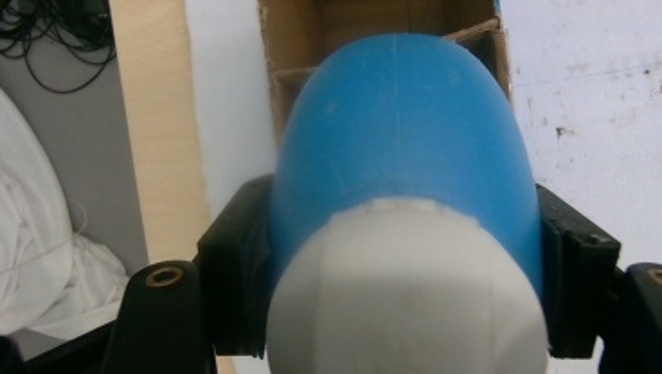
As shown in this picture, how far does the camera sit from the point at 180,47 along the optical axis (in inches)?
14.84

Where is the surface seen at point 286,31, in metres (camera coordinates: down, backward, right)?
(-0.079, -0.201, -0.022)

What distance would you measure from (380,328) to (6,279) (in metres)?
1.460

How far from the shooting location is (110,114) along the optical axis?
45.10 inches

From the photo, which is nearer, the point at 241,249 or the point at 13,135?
the point at 241,249

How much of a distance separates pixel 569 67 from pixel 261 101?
254 millimetres

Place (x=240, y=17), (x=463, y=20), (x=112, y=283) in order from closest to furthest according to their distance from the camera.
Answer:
(x=463, y=20)
(x=240, y=17)
(x=112, y=283)

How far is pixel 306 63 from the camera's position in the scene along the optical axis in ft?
0.794

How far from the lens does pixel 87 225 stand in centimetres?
117.4

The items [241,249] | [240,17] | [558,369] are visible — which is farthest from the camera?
[240,17]

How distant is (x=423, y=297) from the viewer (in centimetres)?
5.6

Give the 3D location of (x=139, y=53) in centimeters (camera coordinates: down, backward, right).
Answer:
(-13.0, -38.8, -18.5)

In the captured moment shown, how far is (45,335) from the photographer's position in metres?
1.197

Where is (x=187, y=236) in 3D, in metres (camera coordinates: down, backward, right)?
(0.048, -0.389, -0.139)

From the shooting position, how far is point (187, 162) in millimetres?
383

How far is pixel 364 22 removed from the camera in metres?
0.318

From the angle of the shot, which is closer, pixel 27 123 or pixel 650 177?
pixel 650 177

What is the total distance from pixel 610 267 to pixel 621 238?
0.935 feet

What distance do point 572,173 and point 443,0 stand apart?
170 millimetres

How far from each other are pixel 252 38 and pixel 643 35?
314 millimetres

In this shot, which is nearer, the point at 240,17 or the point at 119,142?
the point at 240,17

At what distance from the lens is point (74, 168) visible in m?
1.176

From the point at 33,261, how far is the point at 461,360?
1.396 metres
